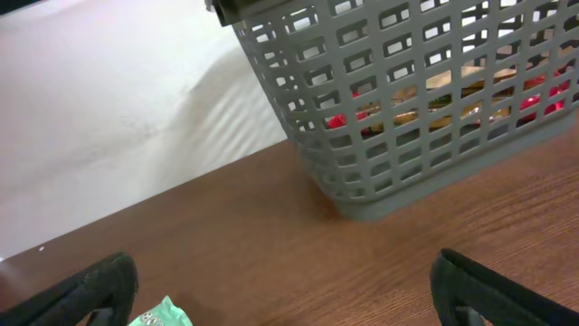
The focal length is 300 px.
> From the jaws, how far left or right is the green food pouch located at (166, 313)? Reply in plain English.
About 5.2 in to the left.
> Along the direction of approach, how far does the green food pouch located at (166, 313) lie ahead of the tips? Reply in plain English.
Around 5.4 in to go.
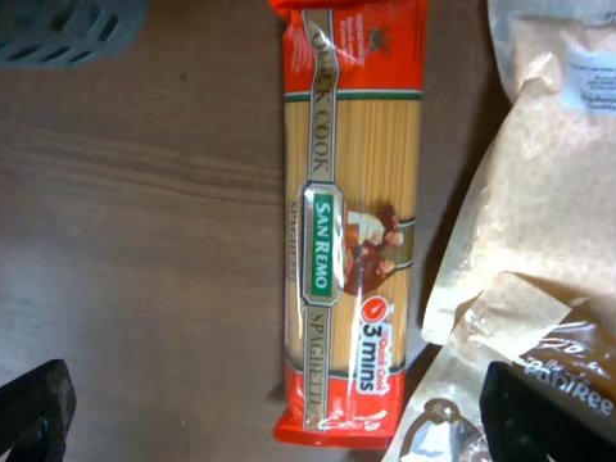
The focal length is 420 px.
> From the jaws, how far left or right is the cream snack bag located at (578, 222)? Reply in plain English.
About 7.0 in to the right.
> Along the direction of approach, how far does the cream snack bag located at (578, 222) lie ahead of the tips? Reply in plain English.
Around 6.2 in to go.
